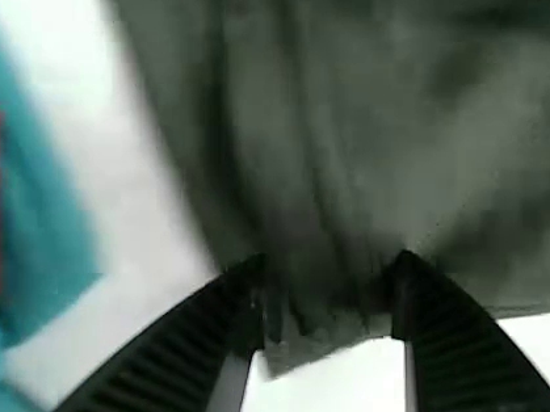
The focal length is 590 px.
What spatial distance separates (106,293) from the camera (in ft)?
0.48

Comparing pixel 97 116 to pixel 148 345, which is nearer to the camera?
pixel 148 345

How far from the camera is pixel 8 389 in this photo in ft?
0.51

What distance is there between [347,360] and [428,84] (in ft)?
0.23

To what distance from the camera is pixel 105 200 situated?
0.14 meters

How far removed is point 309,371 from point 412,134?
0.06 metres

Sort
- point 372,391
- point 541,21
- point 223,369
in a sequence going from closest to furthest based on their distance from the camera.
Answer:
point 223,369 → point 541,21 → point 372,391

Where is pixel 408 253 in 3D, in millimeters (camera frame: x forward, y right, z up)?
(128, 29, -10)

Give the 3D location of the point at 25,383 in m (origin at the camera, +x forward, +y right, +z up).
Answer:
(0.157, -0.063, -0.045)

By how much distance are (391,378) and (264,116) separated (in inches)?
2.82

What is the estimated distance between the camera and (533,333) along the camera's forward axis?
0.14 meters

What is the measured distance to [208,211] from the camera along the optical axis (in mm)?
136

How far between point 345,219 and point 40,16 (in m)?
0.08

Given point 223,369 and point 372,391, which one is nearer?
point 223,369

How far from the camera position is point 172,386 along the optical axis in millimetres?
93

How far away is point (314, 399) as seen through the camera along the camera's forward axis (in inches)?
5.92

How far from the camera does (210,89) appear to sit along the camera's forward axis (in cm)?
12.7

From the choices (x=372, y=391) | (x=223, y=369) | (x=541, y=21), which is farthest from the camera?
(x=372, y=391)

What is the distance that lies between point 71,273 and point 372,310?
6.9 cm

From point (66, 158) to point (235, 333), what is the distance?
60mm

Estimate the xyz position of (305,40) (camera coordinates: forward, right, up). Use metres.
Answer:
(0.124, 0.006, 0.035)

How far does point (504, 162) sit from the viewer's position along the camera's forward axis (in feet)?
0.42

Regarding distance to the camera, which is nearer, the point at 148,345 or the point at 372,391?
the point at 148,345
